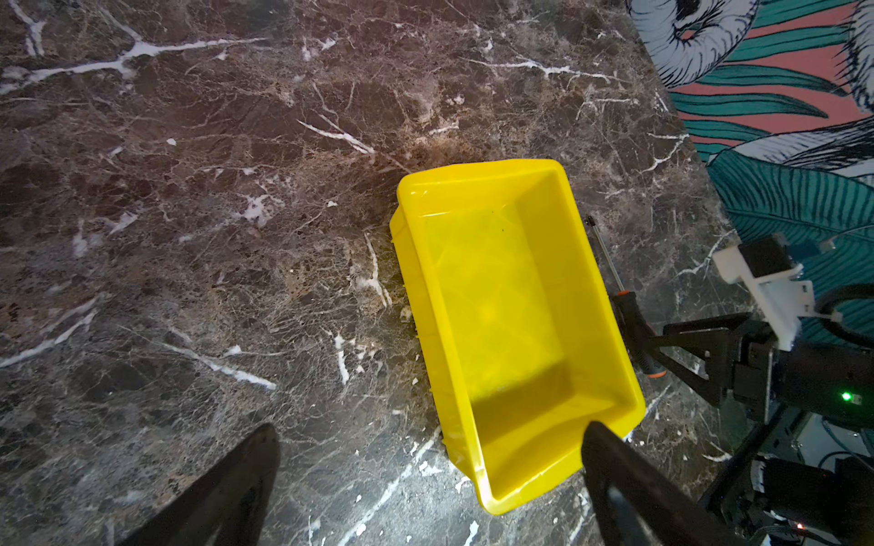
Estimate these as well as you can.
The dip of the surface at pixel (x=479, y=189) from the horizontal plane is 89°.
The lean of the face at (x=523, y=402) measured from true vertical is 88°.
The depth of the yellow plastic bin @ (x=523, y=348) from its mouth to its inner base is 7 centimetres.
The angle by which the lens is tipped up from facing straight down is 25°.
